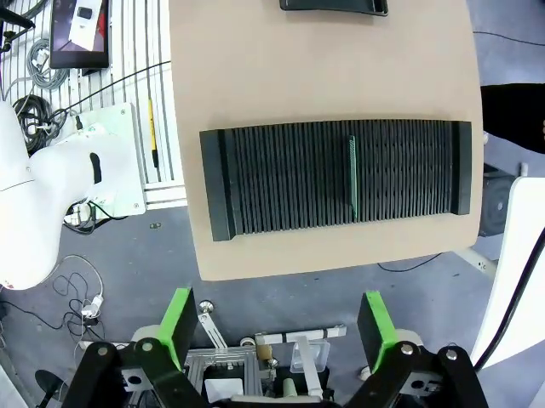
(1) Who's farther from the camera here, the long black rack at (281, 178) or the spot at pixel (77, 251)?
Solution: spot at pixel (77, 251)
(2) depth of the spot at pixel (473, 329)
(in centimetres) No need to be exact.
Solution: 183
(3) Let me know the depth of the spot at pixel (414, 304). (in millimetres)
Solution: 1693
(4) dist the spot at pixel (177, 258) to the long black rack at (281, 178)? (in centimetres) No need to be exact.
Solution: 116
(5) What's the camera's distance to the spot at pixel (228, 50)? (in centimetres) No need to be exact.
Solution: 45
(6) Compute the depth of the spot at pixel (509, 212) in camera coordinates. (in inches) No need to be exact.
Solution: 23
